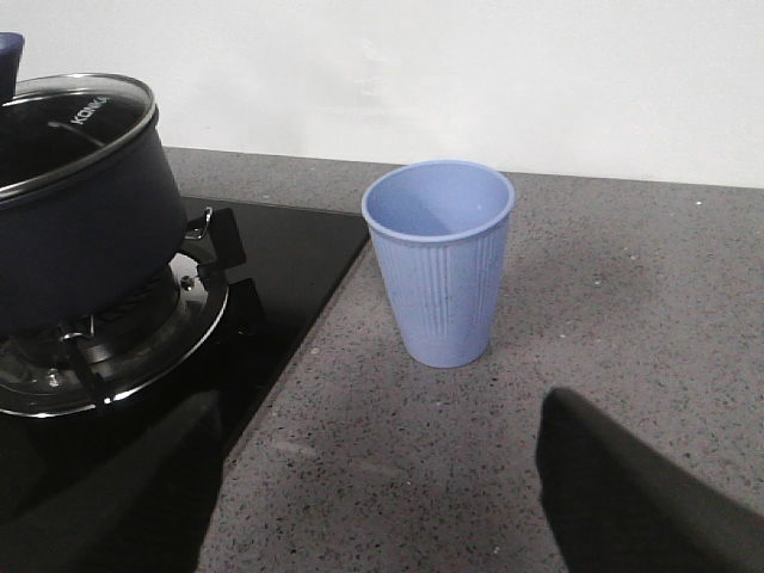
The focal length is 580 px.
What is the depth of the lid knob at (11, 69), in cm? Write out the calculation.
Actual size ~ 3.6 cm
Endpoints: (11, 32), (11, 98)
Size in the image = 98 - 32 = 66 px
Depth = focal length * actual size / size in the image = 580 * 3.6 / 66 = 31.6 cm
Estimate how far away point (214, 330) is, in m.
0.403
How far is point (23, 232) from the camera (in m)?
0.281
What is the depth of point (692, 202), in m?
0.472
